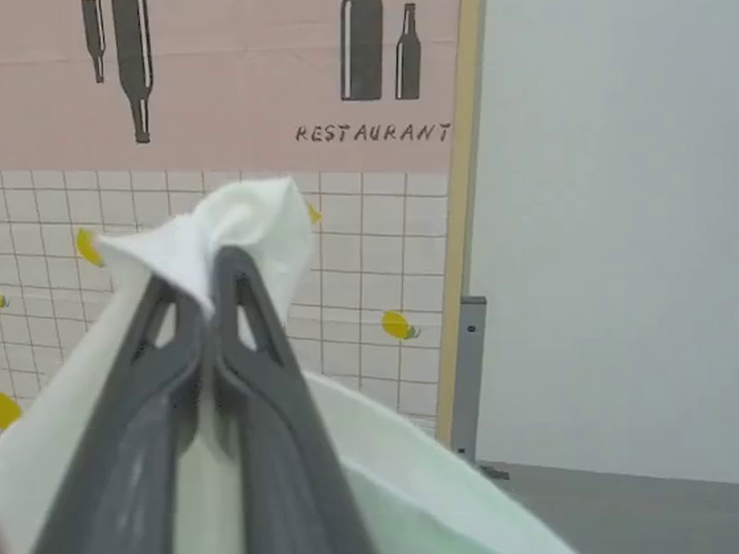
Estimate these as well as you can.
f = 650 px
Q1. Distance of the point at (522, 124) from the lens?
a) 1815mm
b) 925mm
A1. b) 925mm

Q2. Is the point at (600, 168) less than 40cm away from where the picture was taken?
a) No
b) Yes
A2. a) No

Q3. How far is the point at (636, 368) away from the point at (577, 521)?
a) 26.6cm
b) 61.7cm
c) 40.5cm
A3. a) 26.6cm

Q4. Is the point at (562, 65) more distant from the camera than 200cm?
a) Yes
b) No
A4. b) No

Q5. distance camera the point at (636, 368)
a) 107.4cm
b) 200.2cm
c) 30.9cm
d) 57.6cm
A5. a) 107.4cm

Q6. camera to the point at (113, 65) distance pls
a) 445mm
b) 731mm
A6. b) 731mm

